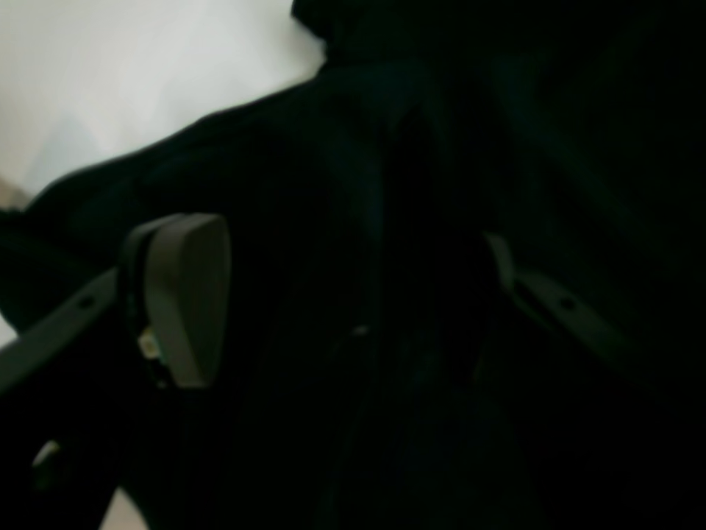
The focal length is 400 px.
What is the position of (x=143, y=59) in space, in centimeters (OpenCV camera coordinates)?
(-16.6, -16.3, 30.8)

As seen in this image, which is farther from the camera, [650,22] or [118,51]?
[118,51]

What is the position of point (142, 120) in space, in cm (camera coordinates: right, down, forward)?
(-16.1, -11.0, 29.7)

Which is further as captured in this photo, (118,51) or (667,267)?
(118,51)

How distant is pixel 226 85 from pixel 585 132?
0.214 metres

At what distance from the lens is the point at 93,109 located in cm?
32.7

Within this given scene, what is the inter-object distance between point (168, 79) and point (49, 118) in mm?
159

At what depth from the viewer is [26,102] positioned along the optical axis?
38.0cm

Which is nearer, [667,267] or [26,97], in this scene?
[667,267]

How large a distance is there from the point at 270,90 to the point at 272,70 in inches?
0.55

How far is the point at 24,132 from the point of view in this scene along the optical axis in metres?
0.372

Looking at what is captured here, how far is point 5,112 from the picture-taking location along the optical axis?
39.6 centimetres

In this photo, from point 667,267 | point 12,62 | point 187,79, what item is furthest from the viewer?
point 12,62

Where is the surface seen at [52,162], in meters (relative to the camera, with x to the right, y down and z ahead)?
(-0.268, -0.092, 0.341)

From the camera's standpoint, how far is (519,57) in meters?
0.178

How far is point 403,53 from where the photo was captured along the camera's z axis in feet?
0.646

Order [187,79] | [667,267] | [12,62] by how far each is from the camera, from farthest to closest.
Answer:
[12,62] > [187,79] > [667,267]

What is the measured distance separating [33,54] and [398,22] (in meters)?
0.409

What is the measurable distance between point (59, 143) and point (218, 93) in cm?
18.7

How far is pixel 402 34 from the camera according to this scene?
0.658 ft

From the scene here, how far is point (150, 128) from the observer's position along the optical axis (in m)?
0.291

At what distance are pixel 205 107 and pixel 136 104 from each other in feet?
0.256

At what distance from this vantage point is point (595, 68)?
0.169 m
